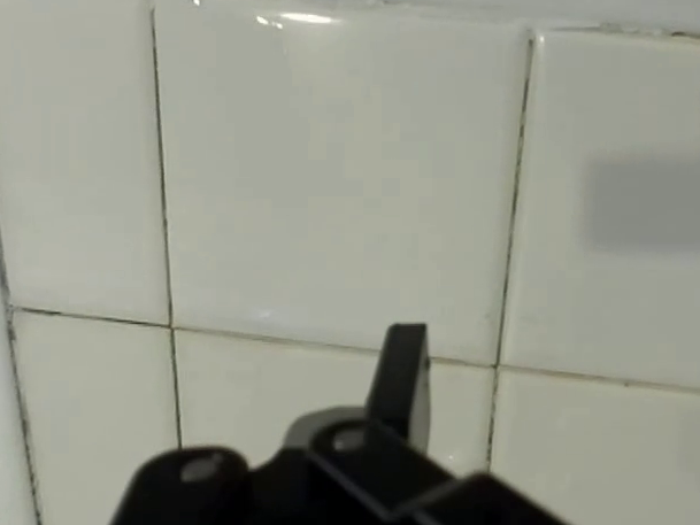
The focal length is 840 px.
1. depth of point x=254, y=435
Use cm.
31.1 cm or so.
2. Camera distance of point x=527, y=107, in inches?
About 9.4 in.
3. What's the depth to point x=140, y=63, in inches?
That's 10.4 in.
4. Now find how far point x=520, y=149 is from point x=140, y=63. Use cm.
roughly 11.6 cm
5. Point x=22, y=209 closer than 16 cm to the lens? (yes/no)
no
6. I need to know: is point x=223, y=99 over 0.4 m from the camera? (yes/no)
no
